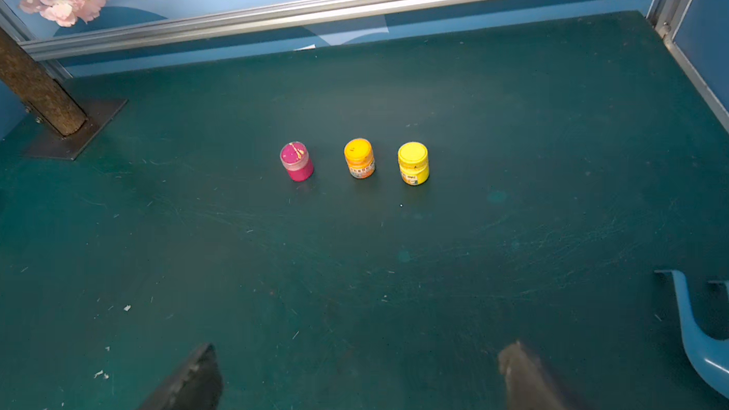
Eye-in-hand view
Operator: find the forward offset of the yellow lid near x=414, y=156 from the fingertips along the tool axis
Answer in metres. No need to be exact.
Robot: I'd say 0.29 m.
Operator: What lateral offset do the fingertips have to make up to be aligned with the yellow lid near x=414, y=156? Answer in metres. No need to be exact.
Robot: Approximately 0.06 m to the right.
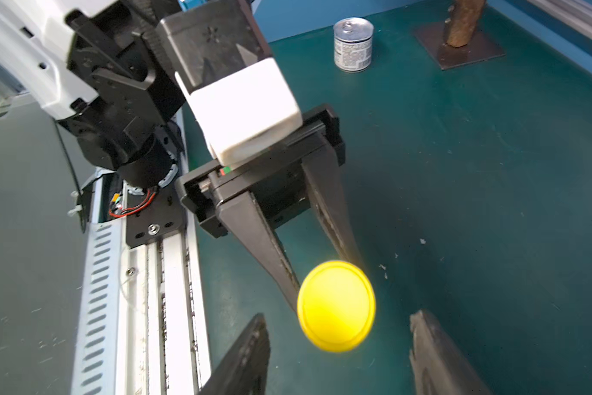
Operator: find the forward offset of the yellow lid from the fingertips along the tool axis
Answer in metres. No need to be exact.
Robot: I'd say 0.02 m.
